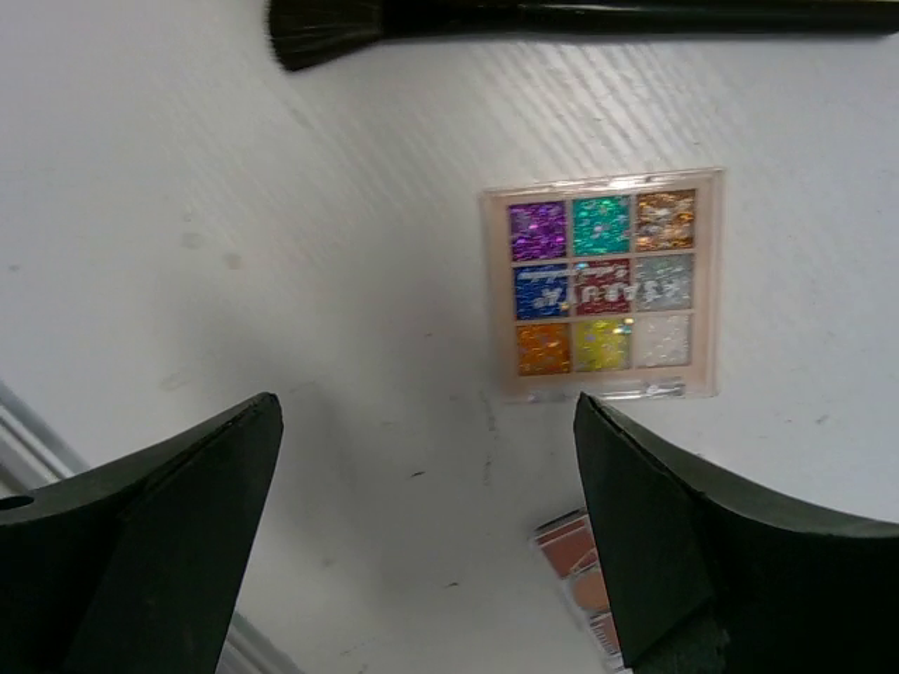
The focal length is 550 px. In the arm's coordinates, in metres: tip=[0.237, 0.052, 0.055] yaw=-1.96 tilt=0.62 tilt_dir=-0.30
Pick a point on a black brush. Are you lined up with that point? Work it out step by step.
Black brush: at (313, 31)
Going straight down, the gripper lands at: (439, 361)
Gap right in the image ~ -0.036 m
Gap up in the image ~ 0.101 m
Image right, in the arm's axes = (cos(yaw), sin(yaw)) = (cos(-1.96), sin(-1.96)) = (-0.379, -0.925)
Image up, in the arm's axes = (-sin(yaw), cos(yaw)) = (0.925, -0.379)
Move = gap right * image right + gap up * image up = -0.036 * (-0.379, -0.925) + 0.101 * (0.925, -0.379) = (0.107, -0.005) m
New position = tip + move = (0.237, 0.052) + (0.107, -0.005) = (0.344, 0.047) m
Distance to move = sqrt(0.107**2 + (-0.005)**2) = 0.107 m
Lined up (within 0.02 m)? 0.107 >= 0.02, so no
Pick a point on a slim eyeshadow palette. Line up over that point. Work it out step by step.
Slim eyeshadow palette: at (604, 266)
Going straight down, the gripper lands at: (439, 361)
Gap right in the image ~ 0.052 m
Gap up in the image ~ 0.033 m
Image right, in the arm's axes = (cos(yaw), sin(yaw)) = (cos(-1.96), sin(-1.96)) = (-0.379, -0.925)
Image up, in the arm's axes = (-sin(yaw), cos(yaw)) = (0.925, -0.379)
Move = gap right * image right + gap up * image up = 0.052 * (-0.379, -0.925) + 0.033 * (0.925, -0.379) = (0.011, -0.061) m
New position = tip + move = (0.237, 0.052) + (0.011, -0.061) = (0.248, -0.009) m
Distance to move = sqrt(0.011**2 + (-0.061)**2) = 0.062 m
Lined up to begin with (within 0.02 m)? 0.062 >= 0.02, so no
